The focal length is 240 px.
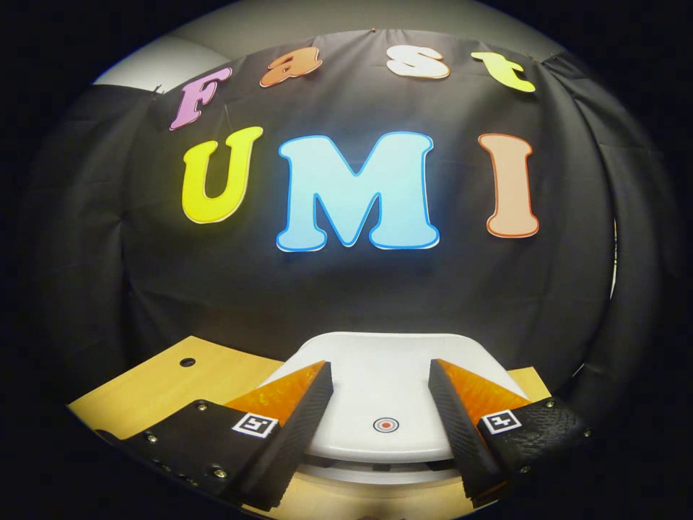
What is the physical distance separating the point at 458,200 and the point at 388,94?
342mm

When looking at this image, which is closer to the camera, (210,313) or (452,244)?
(452,244)

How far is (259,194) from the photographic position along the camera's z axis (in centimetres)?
52.3

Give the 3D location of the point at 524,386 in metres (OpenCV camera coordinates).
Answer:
(0.433, 0.368, 0.364)

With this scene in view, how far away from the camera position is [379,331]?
1.692ft

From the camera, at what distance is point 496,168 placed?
0.394m

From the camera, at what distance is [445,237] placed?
446 mm

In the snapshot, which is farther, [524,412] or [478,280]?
[478,280]

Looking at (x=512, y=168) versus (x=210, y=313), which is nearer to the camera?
(x=512, y=168)

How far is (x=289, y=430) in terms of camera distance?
0.060 m

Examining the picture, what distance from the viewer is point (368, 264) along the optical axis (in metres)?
0.491

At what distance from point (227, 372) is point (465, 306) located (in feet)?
2.181

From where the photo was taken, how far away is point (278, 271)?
545 mm

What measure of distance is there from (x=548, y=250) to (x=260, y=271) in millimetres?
724

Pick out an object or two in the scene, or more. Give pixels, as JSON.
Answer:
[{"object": "lid", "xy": [387, 393]}]

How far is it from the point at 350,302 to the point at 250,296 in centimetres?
27.7

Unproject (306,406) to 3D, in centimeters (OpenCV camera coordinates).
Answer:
(-2.1, 7.4, 8.3)

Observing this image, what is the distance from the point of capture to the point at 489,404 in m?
0.067
